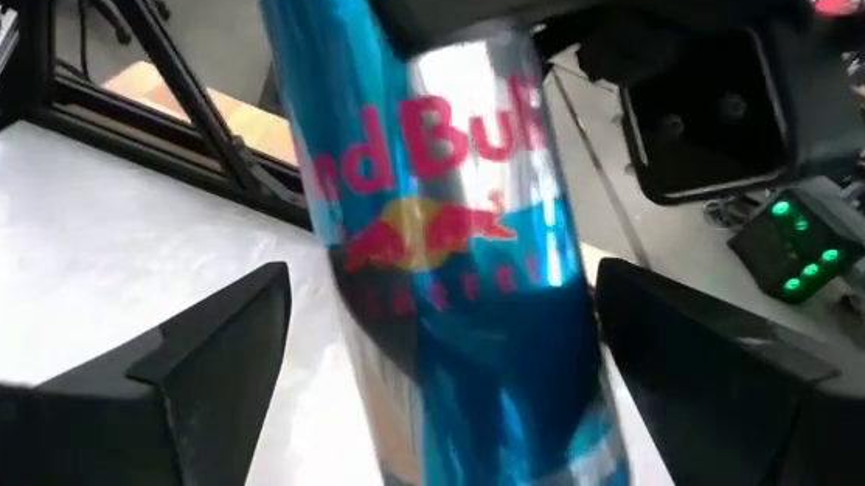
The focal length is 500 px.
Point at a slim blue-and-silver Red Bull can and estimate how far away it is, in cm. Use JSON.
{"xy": [435, 185], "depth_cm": 8.3}
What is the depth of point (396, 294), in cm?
8.6
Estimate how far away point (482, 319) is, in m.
0.08
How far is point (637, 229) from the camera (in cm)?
300.6
